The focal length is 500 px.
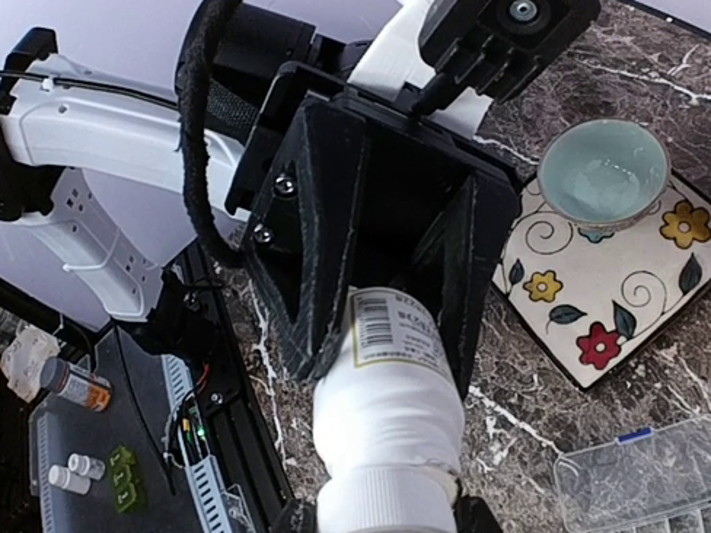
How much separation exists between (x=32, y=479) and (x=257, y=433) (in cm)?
54.4

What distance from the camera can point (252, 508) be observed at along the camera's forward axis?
473 millimetres

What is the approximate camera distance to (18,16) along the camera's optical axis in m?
0.459

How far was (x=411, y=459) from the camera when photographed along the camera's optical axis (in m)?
0.089

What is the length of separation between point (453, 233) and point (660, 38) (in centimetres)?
57.3

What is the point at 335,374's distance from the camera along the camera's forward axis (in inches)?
4.26

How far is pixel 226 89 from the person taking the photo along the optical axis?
0.733ft

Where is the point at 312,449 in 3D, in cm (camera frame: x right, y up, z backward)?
(-4.4, -18.3, -47.9)

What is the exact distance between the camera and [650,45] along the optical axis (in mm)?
509

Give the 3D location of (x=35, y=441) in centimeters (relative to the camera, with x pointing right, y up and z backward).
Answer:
(-59.5, -32.1, -75.8)

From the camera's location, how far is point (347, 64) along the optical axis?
22.9 centimetres

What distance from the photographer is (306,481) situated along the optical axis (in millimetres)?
465

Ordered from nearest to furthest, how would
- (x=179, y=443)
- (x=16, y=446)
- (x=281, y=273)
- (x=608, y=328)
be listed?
(x=281, y=273) → (x=608, y=328) → (x=179, y=443) → (x=16, y=446)

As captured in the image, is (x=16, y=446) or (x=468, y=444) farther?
(x=16, y=446)

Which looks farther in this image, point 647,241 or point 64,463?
point 64,463

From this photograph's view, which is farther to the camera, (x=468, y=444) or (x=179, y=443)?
(x=179, y=443)

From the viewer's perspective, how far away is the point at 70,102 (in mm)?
261

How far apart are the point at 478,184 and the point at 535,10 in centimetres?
5.9

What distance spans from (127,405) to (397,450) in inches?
27.04

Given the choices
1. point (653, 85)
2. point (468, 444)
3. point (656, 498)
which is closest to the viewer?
point (656, 498)

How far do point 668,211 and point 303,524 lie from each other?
1.456ft

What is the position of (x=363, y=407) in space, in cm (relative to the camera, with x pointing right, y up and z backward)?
(0.1, -2.8, -9.8)

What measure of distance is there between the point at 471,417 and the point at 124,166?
1.113 ft
